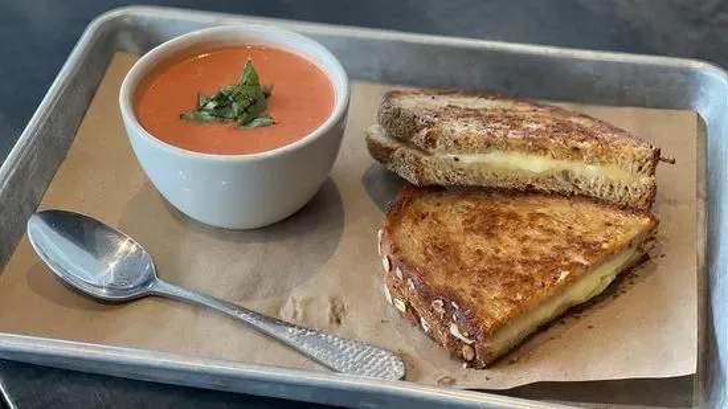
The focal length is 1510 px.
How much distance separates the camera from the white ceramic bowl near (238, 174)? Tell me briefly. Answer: 678 mm, roughly.
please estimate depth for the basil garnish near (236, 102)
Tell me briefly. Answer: The camera is 692 mm from the basil garnish near (236, 102).
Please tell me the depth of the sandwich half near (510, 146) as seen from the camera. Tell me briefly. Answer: Somewhere near 713 mm.
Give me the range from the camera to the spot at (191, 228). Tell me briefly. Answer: That's 722 mm.
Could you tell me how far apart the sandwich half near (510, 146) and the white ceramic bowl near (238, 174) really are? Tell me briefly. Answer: My estimate is 131 mm.
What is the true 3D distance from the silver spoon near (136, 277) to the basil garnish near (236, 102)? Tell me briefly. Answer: Close to 92 mm.
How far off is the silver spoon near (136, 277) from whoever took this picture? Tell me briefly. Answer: About 686 mm.
